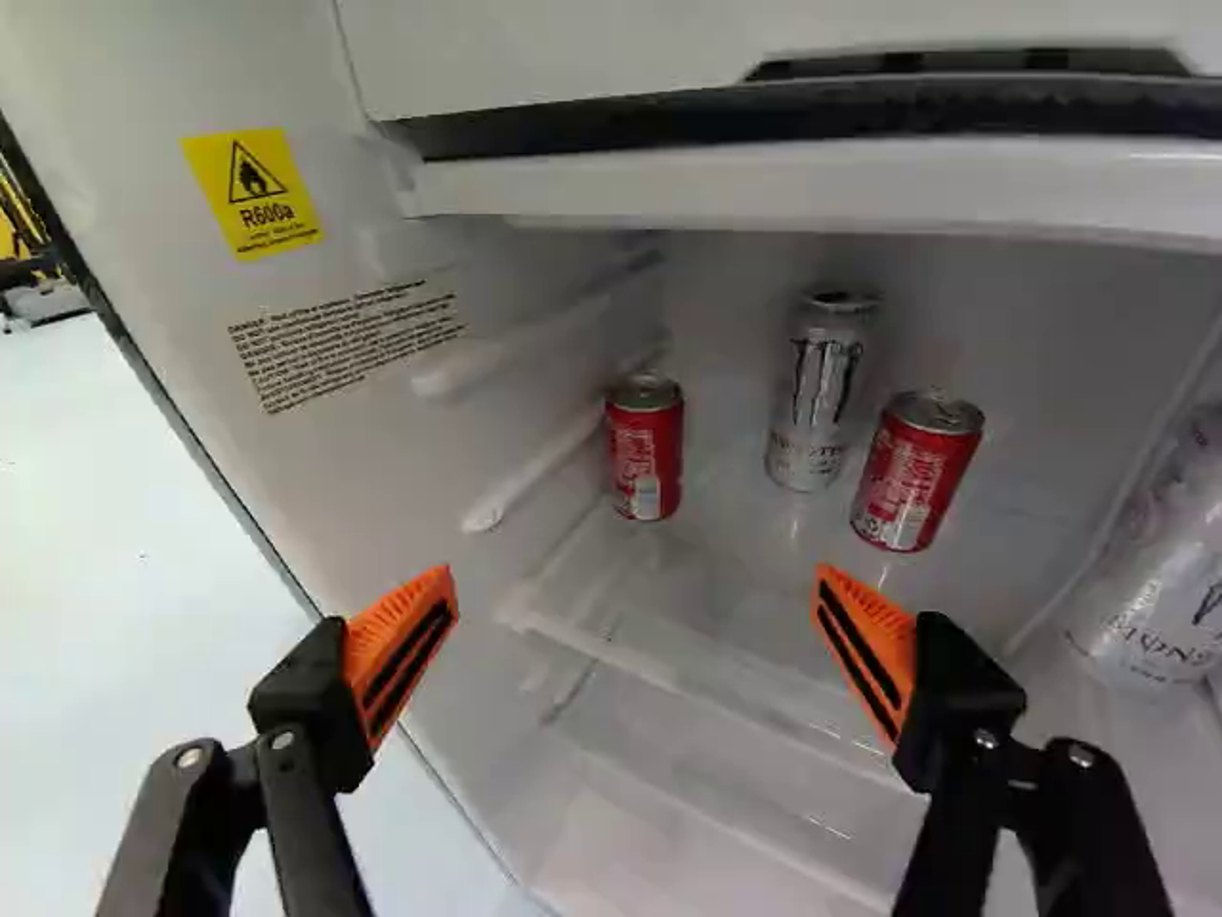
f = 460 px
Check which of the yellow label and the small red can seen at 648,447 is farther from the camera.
The small red can
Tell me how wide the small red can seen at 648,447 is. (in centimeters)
5.4cm
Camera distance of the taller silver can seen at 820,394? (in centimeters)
33.0cm
